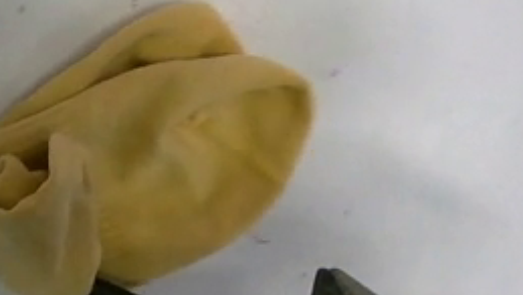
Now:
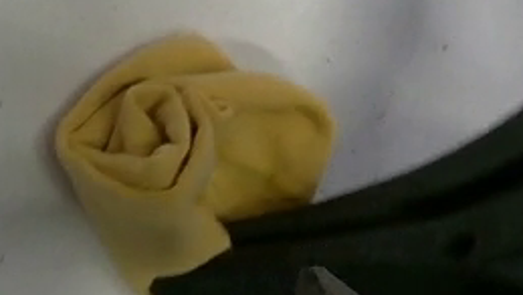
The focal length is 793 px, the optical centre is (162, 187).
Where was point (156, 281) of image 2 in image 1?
moved
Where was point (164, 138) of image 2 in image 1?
moved
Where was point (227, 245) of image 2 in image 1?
moved
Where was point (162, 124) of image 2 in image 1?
moved
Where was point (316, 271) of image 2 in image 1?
on the gripper
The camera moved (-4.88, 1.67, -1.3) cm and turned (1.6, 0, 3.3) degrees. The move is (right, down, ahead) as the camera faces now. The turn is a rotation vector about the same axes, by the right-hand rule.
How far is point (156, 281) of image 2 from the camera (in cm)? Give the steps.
Same point in image 1: it moved, so can't triangulate
Depth ~ 21.5 cm
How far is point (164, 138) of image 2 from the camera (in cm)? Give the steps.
Same point in image 1: it moved, so can't triangulate
Depth ~ 19.9 cm
